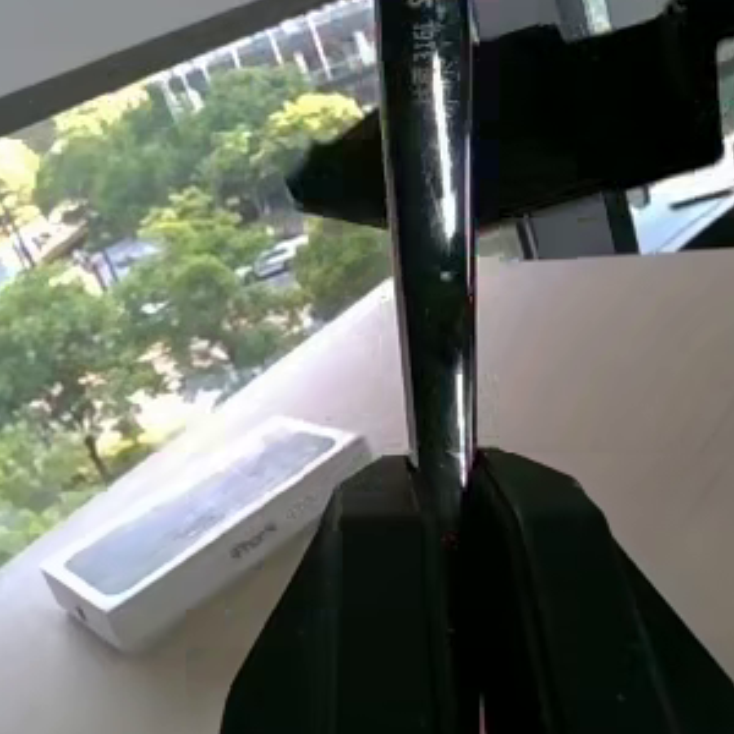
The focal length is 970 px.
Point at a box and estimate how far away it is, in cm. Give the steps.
Position in the image: (182, 546)
Opposite edges: (79, 615), (352, 433)
Size in pixels = √((352 − 79)² + (615 − 433)²) = 328 px
Physical size ≈ 17.0 cm
Distance from the camera = focal length × physical size / size in pixels = 970 × 17.0 / 328 = 50.3 cm
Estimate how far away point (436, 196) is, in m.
0.100
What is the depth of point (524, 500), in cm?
7.9
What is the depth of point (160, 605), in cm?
47.7
